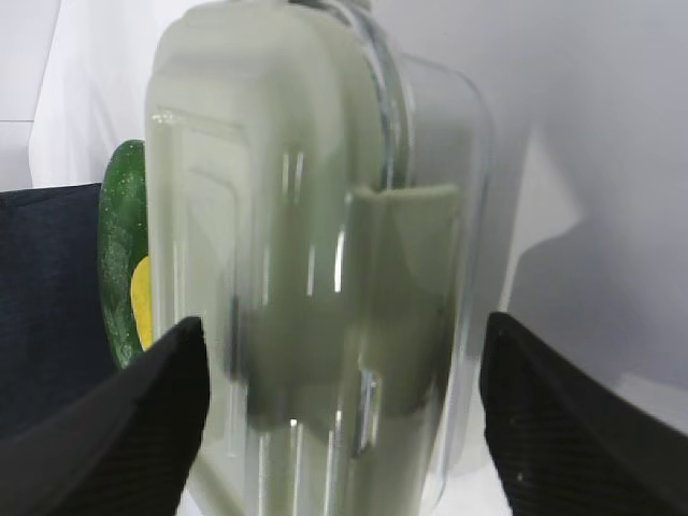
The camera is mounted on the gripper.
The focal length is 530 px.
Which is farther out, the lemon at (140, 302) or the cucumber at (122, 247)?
The cucumber
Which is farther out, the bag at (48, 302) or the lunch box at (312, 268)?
The bag
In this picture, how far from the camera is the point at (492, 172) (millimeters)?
128 millimeters
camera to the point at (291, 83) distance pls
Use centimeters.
9 centimeters
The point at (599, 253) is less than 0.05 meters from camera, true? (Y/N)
N
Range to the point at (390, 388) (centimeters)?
10 centimeters
